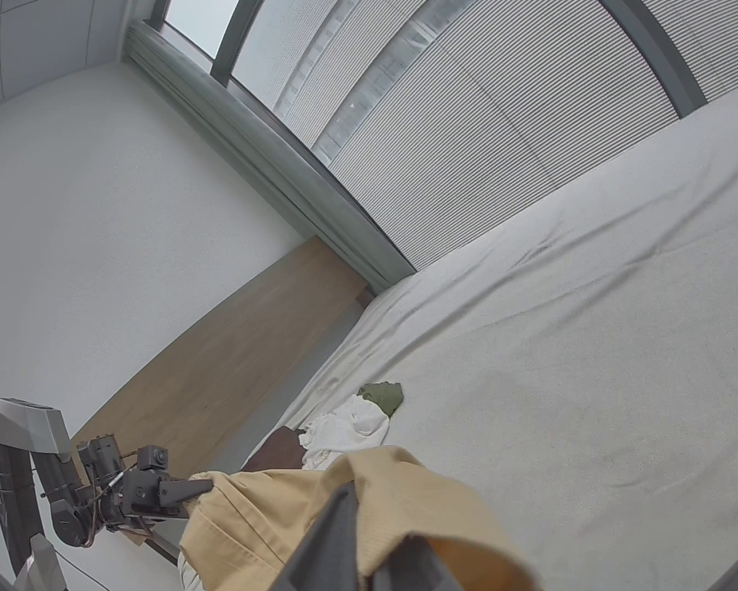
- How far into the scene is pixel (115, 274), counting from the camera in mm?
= 880
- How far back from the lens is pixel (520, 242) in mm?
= 707
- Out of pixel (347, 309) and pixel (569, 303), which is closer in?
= pixel (569, 303)
